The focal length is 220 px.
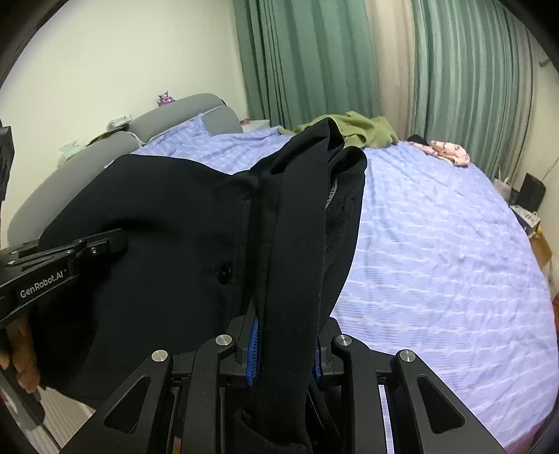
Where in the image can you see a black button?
(222, 271)

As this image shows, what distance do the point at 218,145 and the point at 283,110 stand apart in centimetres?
138.0

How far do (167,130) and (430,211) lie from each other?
135.4cm

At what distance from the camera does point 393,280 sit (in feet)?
1.54

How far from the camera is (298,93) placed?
73.03 inches

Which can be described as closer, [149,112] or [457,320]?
[457,320]

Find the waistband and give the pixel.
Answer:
(300,217)

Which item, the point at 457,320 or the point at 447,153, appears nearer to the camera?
the point at 457,320

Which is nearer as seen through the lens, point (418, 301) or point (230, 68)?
point (418, 301)

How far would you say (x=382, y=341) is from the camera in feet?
1.22

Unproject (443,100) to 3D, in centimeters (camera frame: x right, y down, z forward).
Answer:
(150.6, -131.2, 128.3)

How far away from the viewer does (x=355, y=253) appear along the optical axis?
0.54m

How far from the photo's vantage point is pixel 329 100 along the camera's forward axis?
5.957 ft

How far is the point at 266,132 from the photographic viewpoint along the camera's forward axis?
1.38 metres

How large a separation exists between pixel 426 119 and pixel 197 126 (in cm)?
203.0

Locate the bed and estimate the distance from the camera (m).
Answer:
(436, 244), 0.525 m

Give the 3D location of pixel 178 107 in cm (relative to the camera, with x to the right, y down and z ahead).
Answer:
(-68.7, -87.0, 111.0)

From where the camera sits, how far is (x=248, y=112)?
2174mm

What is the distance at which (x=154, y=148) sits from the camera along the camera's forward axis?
35.51 inches

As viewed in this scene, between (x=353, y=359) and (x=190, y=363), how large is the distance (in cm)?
5.7
